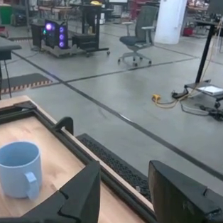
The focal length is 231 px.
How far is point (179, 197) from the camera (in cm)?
7.4
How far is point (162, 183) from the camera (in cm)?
8.8
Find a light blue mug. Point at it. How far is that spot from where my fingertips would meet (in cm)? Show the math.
Where the fingertips would meet: pixel (124, 168), depth: about 10.9 cm
Light blue mug: pixel (18, 169), depth: about 41.4 cm
Forward = object depth - fingertip depth = 41.4 - 10.9 = 30.5 cm
Right of the fingertips: about -16.2 cm
Down from the fingertips: about 5.4 cm
Straight-line distance = sqrt(forward^2 + right^2 + down^2) = sqrt(30.5^2 + (-16.2)^2 + 5.4^2) = 35.0 cm
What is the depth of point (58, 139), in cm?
65.7
